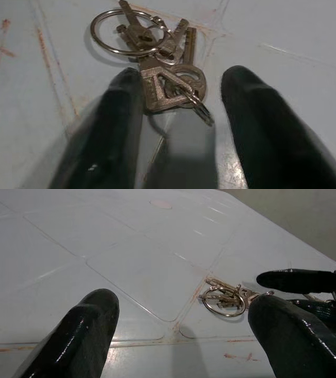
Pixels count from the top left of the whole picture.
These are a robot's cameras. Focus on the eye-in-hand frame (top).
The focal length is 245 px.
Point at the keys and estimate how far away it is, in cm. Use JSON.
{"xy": [154, 63], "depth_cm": 12.4}
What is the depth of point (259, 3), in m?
0.181
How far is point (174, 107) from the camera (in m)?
0.118
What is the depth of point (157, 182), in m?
0.091
